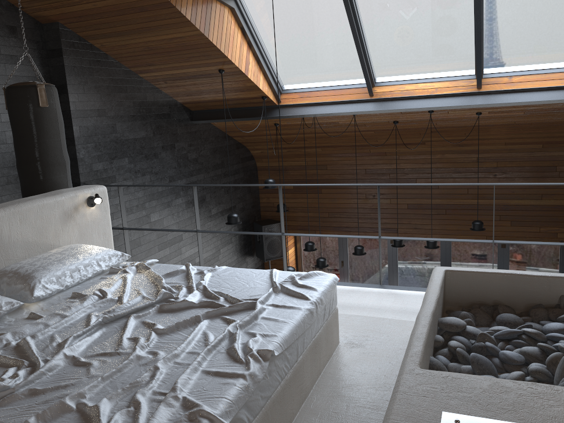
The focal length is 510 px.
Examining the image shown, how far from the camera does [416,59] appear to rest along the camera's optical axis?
629cm

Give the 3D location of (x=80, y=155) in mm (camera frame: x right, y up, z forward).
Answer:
(-2197, 614, 5587)

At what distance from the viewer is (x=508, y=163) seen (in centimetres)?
825

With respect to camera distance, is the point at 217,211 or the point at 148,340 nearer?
the point at 148,340

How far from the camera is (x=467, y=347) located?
2.57 metres

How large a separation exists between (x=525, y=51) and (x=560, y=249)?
4183 mm

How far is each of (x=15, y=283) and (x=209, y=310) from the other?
1202 millimetres

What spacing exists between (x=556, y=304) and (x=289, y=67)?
481cm

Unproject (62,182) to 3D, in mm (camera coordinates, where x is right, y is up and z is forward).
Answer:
(-1926, 255, 4496)

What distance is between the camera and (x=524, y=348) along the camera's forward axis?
2.47 meters

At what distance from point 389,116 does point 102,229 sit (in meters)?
4.65

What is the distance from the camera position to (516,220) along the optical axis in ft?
27.6

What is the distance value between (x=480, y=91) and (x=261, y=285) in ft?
14.8

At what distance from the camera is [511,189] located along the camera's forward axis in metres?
8.32

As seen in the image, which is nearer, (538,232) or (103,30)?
(103,30)

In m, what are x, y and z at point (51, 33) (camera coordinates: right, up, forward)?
(-2.39, 1.85, 5.33)

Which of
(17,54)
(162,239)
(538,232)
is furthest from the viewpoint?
(538,232)

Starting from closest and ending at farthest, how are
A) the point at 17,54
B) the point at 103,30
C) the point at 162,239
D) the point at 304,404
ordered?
the point at 304,404 < the point at 17,54 < the point at 103,30 < the point at 162,239

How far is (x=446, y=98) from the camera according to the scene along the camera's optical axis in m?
6.37

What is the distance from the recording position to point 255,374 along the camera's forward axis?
196cm

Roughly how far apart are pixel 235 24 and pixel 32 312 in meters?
4.33

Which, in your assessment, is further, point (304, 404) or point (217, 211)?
point (217, 211)

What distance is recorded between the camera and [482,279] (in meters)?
3.07
